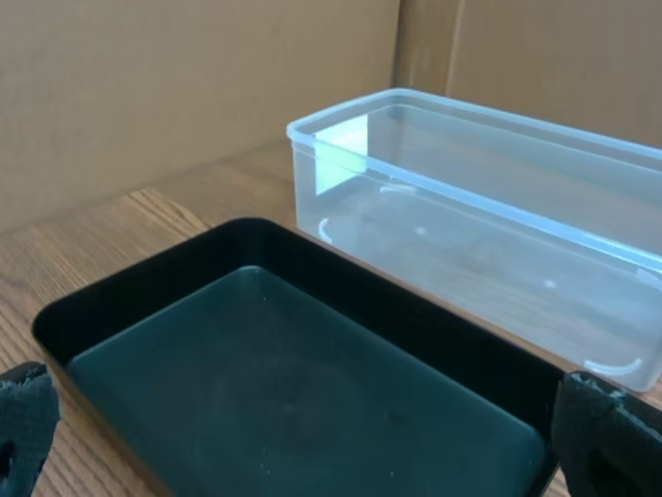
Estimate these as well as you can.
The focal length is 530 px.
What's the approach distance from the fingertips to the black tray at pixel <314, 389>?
170 mm
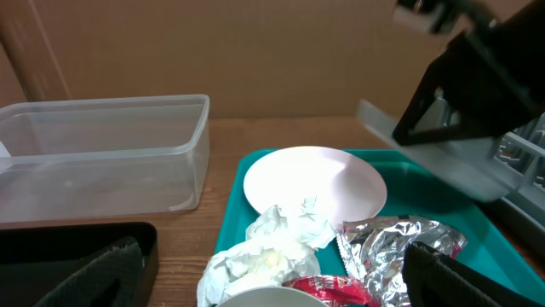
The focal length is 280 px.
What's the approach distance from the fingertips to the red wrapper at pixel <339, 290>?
91 mm
